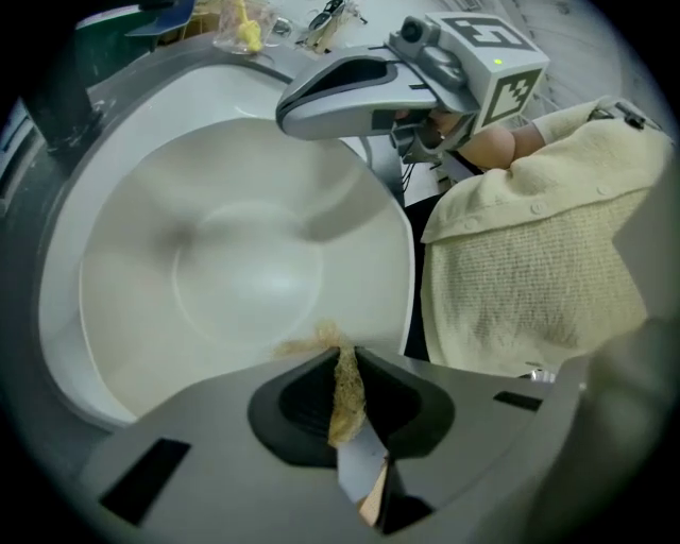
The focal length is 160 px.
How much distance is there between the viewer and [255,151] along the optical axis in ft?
0.50

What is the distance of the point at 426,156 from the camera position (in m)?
0.14

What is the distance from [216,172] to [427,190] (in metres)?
2.55

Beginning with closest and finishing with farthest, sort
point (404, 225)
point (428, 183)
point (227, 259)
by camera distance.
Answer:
point (404, 225)
point (227, 259)
point (428, 183)

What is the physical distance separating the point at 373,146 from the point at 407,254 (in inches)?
9.33

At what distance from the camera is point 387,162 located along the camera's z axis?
0.26m

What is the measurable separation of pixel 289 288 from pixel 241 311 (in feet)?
0.21

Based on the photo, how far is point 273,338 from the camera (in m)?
0.17

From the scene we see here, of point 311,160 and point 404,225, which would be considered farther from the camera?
point 311,160

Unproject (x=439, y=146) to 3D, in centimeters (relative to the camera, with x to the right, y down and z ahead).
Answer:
(7.8, -10.1, 9.9)

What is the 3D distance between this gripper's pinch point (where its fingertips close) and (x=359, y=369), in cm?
1.8

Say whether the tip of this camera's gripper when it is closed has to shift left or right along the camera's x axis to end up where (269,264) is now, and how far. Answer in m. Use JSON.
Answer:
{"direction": "left", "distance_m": 0.096}

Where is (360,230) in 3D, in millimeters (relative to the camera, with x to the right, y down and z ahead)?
(19, -44, 171)

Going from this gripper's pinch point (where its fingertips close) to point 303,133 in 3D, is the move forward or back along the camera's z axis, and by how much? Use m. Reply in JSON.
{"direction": "back", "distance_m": 0.021}

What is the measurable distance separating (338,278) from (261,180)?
15.7 cm

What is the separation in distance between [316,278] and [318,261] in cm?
2.1

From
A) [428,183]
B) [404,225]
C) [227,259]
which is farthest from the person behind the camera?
[428,183]

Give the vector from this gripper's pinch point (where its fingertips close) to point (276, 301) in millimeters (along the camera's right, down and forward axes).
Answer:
(-86, -17, 69)

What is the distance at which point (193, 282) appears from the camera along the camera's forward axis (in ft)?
0.48

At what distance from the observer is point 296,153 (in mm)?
162

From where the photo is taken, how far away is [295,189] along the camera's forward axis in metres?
0.19

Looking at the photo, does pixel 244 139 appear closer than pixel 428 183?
Yes

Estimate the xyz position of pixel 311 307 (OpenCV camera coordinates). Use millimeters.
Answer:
(-38, 44, 186)

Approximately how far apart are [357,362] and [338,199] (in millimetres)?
166

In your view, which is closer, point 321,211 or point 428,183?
point 321,211

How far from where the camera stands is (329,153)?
0.518ft

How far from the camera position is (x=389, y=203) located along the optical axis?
0.476 ft
